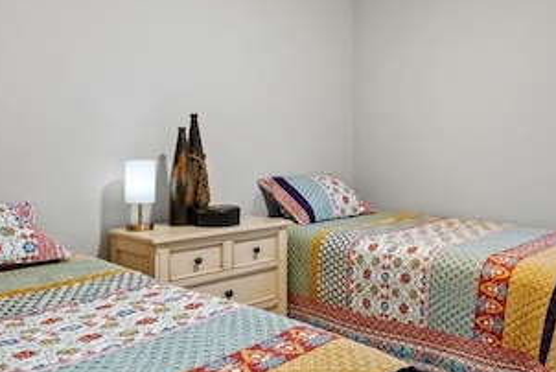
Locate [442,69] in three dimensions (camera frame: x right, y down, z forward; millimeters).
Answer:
(1109, -790, 3708)

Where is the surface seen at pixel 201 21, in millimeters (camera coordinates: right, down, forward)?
(-414, -956, 3475)

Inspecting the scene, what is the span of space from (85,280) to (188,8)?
5.98ft

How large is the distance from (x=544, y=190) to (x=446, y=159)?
729 millimetres

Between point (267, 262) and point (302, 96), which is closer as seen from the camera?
point (267, 262)

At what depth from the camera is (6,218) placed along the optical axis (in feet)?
8.52

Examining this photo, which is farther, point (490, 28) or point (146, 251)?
point (490, 28)

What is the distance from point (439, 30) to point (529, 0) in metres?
0.66

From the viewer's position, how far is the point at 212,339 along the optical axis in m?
1.52

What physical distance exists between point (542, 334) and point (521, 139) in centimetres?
152

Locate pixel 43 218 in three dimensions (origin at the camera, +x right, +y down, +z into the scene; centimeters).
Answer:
(-106, 15, 299)

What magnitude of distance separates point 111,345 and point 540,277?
1.60 meters

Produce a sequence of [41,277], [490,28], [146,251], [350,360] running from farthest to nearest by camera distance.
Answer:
[490,28]
[146,251]
[41,277]
[350,360]

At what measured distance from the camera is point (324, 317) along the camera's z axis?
3075mm

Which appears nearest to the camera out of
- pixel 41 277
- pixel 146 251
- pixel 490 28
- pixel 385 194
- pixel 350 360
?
pixel 350 360

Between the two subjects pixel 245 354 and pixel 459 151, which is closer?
pixel 245 354

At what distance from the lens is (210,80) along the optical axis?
11.6 ft

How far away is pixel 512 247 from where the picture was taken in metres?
2.59

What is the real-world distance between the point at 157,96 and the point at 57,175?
66cm

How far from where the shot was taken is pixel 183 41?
11.2ft

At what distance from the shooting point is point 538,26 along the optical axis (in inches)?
125

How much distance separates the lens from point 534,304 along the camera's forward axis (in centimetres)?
217

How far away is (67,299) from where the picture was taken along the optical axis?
197 centimetres
